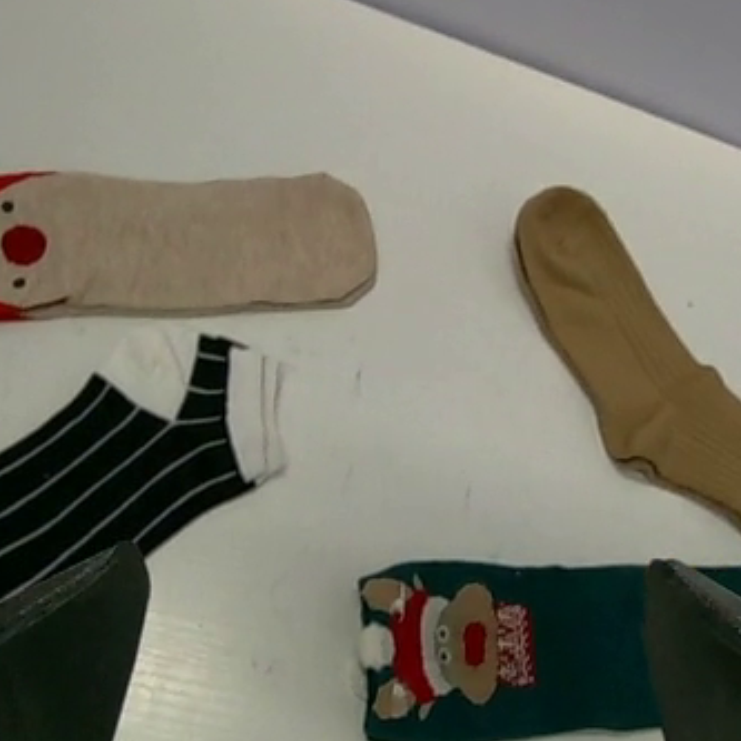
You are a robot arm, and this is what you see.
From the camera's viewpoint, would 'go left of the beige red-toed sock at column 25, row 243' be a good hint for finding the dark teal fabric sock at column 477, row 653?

No.

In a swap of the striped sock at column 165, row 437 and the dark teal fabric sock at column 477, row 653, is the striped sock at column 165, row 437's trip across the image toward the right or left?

Right.

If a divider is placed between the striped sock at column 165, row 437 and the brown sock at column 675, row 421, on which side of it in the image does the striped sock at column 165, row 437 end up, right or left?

Left.

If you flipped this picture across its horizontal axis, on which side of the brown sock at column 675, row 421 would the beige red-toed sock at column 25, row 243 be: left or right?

Left.

